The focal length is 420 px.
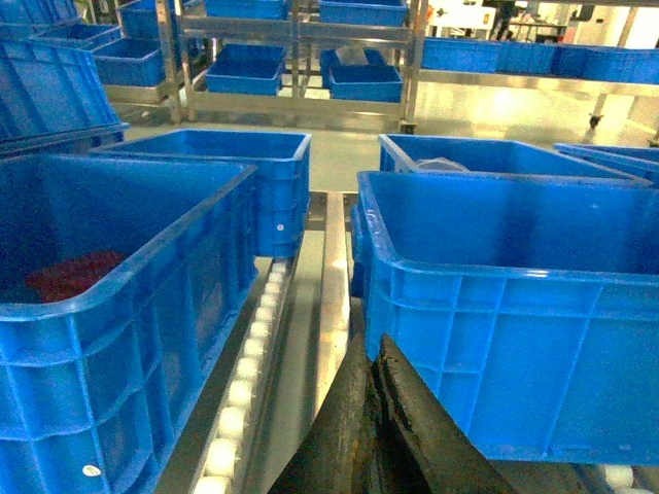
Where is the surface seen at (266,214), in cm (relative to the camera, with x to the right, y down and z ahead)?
(-11.3, -6.6, 64.2)

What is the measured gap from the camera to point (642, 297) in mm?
262

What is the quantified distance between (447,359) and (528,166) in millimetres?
774

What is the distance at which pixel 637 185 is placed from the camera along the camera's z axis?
0.576 m

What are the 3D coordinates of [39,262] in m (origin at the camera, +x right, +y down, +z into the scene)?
(-0.422, 0.009, 0.580)

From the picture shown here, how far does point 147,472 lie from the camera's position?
28.0cm

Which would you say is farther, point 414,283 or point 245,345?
point 245,345

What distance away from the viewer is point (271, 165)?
1.998ft

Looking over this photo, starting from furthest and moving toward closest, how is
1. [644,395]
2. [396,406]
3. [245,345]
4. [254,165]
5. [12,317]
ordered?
[254,165] > [245,345] > [644,395] > [12,317] > [396,406]

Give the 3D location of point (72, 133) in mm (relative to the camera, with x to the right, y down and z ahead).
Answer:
(-503, -234, 775)

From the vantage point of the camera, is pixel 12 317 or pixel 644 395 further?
pixel 644 395

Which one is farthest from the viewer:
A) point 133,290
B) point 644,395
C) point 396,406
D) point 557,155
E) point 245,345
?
point 557,155

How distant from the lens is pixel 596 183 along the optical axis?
0.571m

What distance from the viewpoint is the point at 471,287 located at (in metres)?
0.259

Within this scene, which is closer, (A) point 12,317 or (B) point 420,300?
(A) point 12,317

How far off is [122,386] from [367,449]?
8.78 inches

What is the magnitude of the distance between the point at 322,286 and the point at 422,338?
0.328 metres

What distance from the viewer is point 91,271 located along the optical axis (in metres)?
0.527

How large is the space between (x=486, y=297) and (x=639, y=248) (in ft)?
1.495

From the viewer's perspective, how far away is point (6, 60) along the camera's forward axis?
0.678 meters

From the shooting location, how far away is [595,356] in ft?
0.926

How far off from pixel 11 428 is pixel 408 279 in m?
0.230

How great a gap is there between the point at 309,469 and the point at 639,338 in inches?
11.77
